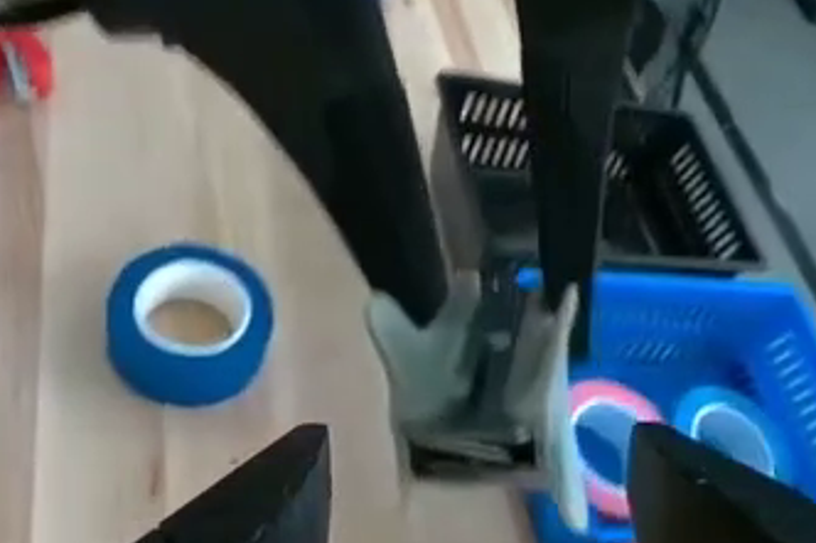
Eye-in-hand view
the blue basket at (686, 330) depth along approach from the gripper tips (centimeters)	25.4
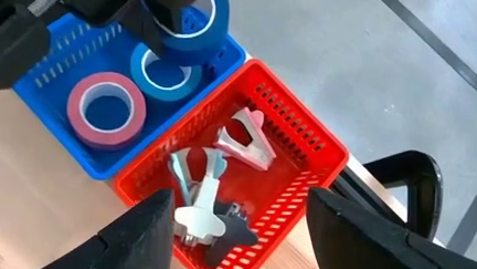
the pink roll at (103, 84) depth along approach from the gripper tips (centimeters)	18.8
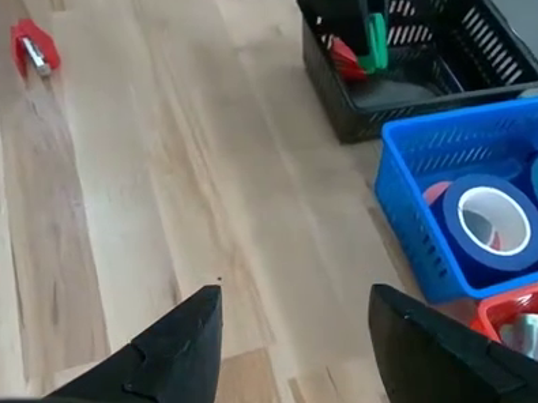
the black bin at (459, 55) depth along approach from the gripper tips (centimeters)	29.5
